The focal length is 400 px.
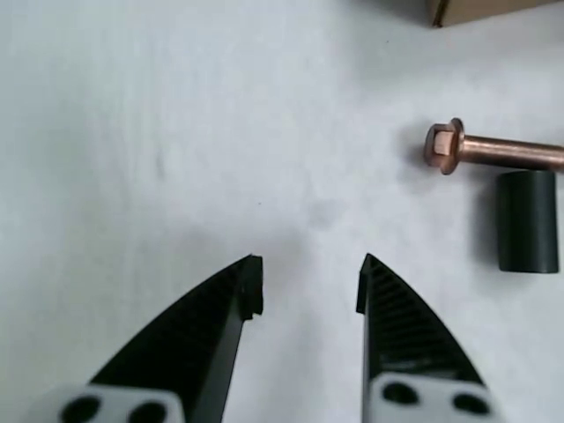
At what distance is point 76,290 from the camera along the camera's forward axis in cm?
17.2

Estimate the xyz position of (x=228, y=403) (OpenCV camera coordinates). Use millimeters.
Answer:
(-21, 75, 156)

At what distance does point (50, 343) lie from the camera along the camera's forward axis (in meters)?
0.171

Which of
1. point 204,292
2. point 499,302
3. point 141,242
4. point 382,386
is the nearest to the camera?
point 382,386

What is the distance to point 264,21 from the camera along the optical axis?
6.81 inches

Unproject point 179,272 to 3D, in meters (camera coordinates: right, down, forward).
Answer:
(-0.043, 0.025, 0.166)

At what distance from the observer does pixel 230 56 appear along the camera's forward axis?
0.570 feet

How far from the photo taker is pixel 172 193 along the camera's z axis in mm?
170

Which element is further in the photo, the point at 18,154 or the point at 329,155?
the point at 18,154

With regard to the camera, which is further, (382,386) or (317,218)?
(317,218)

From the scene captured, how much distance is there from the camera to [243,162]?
6.58 inches

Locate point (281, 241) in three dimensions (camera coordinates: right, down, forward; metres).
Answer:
(0.000, 0.012, 0.161)

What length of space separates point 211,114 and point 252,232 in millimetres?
55

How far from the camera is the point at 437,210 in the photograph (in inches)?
6.01

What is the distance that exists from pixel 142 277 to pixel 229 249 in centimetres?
3.9

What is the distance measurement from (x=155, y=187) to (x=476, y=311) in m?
0.137

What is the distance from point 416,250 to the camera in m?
0.152

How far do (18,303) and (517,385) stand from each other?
20.4 centimetres

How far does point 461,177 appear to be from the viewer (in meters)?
0.153

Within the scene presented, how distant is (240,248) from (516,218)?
0.101m

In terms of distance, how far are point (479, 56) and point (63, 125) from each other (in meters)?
0.181

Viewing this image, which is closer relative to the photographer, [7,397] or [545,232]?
[545,232]

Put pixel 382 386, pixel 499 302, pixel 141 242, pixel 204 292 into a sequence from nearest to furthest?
pixel 382 386 < pixel 204 292 < pixel 499 302 < pixel 141 242
